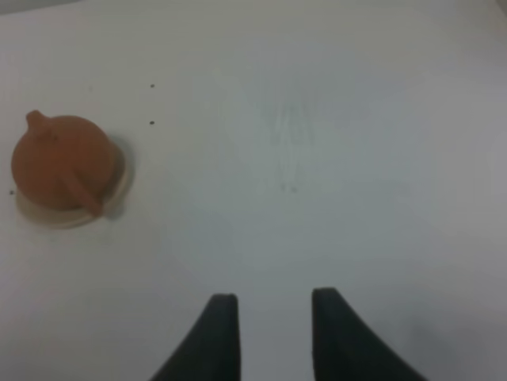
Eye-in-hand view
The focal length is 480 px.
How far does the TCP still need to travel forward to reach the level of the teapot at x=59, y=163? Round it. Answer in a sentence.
Measured along the approach axis, the fingertips are short of the teapot at x=59, y=163 by 32cm.
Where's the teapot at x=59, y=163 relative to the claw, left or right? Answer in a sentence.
For alignment with the teapot at x=59, y=163, the direction of travel is left.
